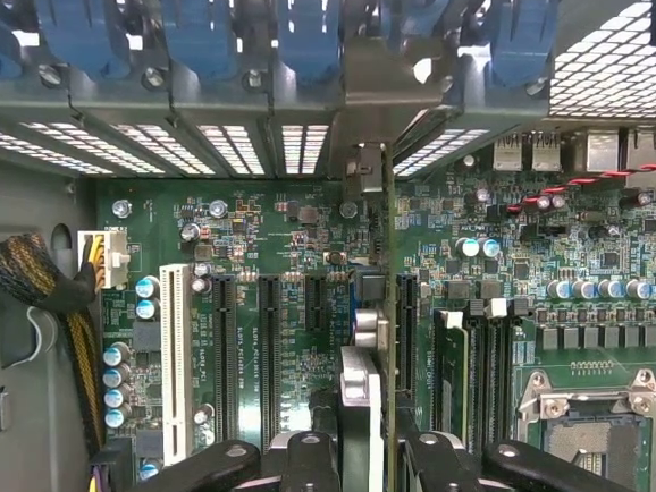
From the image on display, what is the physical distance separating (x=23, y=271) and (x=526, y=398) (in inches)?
8.36

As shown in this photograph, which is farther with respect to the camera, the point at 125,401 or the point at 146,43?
the point at 125,401

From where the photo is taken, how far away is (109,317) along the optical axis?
19.8 cm

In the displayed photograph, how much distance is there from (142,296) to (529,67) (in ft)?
0.555

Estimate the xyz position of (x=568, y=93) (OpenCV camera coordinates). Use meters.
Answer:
(0.080, -0.051, 0.148)

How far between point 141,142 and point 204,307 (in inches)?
3.69

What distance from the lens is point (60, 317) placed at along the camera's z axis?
0.571ft

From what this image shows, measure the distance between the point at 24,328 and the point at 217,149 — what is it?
0.302 ft

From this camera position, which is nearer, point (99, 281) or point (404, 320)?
point (99, 281)

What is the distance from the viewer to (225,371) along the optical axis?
0.201 metres

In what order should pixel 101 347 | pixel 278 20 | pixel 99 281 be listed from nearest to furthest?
pixel 278 20, pixel 99 281, pixel 101 347

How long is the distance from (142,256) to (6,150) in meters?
0.076

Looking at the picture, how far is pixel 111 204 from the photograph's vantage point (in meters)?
0.198

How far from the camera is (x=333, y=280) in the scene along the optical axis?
205 mm

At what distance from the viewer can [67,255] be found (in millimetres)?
184

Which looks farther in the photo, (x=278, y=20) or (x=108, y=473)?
(x=108, y=473)

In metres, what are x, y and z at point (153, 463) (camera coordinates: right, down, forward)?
(-0.077, 0.097, 0.196)

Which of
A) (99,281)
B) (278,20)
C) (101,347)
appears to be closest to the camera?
(278,20)

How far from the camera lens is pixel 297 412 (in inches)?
8.02

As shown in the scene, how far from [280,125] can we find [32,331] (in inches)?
4.68

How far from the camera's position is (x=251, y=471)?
102 millimetres

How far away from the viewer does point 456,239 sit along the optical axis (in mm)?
209

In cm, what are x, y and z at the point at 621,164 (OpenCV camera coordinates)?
(12.4, -3.4, 18.7)
